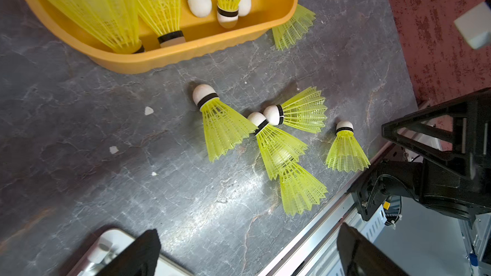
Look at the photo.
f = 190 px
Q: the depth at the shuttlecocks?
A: Roughly 19.4 centimeters.
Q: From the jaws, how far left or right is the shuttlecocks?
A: Left: 2.5 centimeters.
